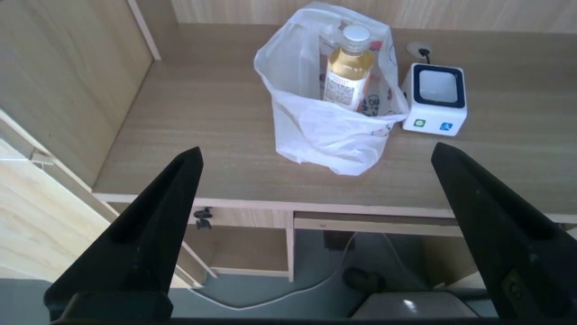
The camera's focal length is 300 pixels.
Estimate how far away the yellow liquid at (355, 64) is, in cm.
41.9
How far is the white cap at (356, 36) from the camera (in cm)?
38.9
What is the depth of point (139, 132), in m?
0.525
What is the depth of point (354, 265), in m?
1.059
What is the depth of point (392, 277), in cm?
103.4
